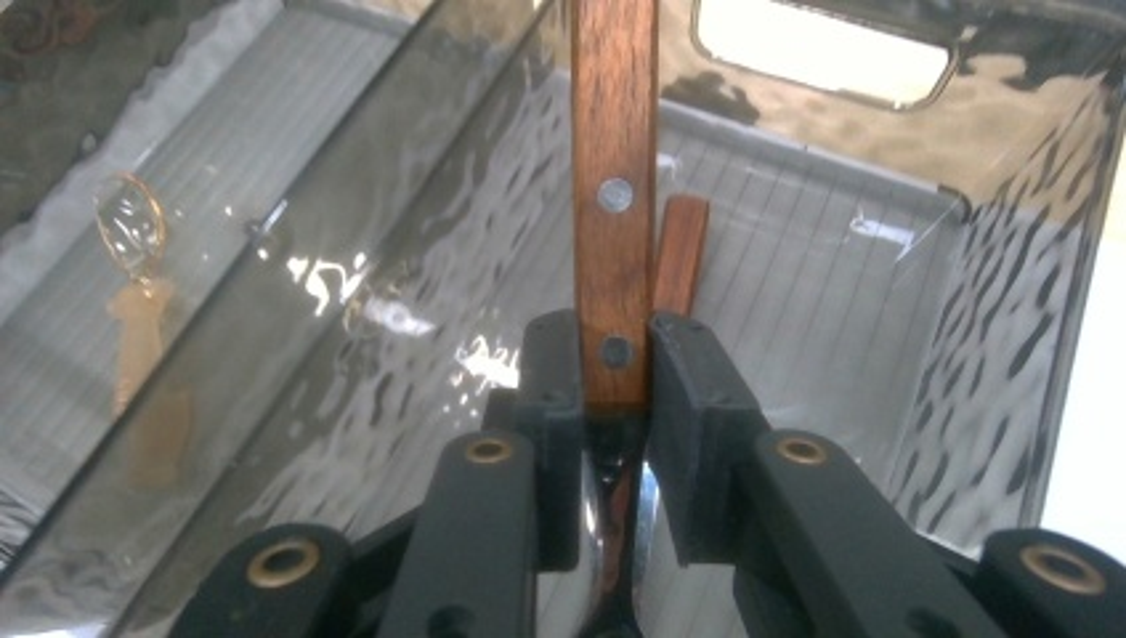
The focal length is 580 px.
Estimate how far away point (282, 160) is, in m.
0.26
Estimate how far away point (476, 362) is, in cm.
21.3
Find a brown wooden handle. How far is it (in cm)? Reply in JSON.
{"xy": [622, 245], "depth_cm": 8.3}
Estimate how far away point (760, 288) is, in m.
0.22
